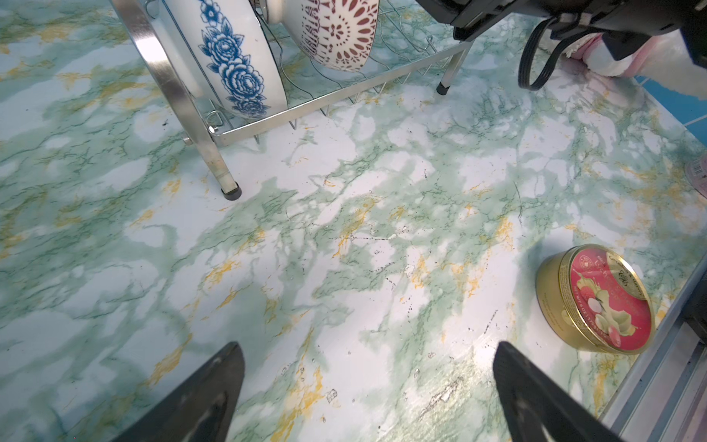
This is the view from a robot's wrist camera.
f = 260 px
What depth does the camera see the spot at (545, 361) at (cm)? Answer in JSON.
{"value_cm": 25.4}

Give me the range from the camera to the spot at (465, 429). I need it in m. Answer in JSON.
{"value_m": 0.223}

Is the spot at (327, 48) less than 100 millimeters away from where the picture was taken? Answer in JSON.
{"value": false}

